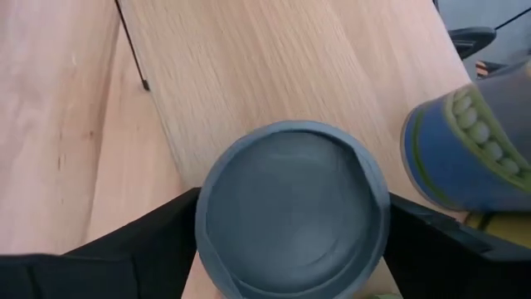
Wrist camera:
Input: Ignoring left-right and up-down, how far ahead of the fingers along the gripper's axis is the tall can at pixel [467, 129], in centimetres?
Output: 2.0 cm
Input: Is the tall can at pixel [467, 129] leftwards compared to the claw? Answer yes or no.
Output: no
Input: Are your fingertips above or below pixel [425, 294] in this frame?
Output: above
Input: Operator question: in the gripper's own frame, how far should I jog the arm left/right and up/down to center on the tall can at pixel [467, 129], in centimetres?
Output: right 8.1 cm, up 2.3 cm
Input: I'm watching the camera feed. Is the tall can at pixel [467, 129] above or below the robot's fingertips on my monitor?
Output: above
